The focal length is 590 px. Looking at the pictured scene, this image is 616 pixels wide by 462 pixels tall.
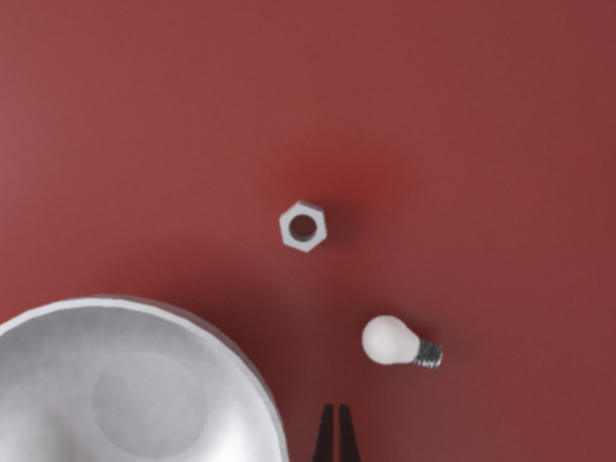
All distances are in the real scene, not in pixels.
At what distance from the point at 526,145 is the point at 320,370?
0.142 meters

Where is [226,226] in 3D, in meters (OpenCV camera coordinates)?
(-0.038, -0.002, 0.274)

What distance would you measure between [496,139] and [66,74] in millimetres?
192

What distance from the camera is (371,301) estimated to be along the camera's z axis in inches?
10.93

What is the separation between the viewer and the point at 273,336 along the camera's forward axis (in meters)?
0.284

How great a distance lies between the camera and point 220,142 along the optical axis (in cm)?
26.5

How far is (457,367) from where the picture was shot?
0.927ft

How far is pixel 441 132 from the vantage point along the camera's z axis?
25.9 cm

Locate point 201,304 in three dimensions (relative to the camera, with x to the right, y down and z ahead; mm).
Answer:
(-51, 35, 283)

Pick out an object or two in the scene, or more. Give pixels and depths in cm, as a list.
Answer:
- bowl (111, 425): 29.5 cm
- nut (293, 236): 26.5 cm
- bulb (397, 344): 25.9 cm

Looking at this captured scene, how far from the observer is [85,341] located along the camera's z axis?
0.280 meters

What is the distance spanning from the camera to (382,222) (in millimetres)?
269

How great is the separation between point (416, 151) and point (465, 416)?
0.132 m

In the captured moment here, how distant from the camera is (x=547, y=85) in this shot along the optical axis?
9.92 inches
